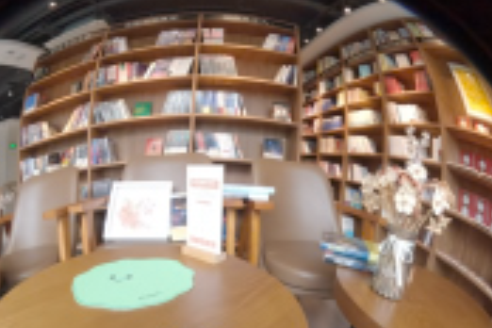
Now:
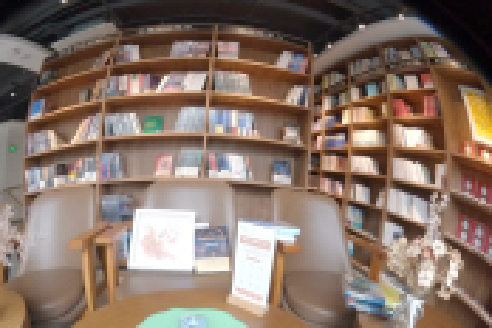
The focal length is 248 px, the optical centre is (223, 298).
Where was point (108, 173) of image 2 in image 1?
[99, 159]
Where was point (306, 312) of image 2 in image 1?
[284, 274]
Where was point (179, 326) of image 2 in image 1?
[119, 272]
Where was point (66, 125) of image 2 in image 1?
[59, 117]
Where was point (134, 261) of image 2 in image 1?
[110, 232]
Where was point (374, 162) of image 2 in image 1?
[371, 141]
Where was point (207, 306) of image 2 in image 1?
[159, 257]
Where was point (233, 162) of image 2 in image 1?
[221, 141]
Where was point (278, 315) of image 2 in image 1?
[236, 264]
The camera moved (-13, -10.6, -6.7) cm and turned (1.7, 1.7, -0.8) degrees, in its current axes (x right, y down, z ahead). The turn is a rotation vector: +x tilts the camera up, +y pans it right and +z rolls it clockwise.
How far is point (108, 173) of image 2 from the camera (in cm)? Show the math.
Same point in image 1: (99, 159)
Lens distortion: too large to triangulate
Depth ≈ 173.4 cm
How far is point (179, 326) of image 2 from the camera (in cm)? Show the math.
Same point in image 1: (119, 272)
Lens distortion: too large to triangulate
Depth ≈ 55.0 cm
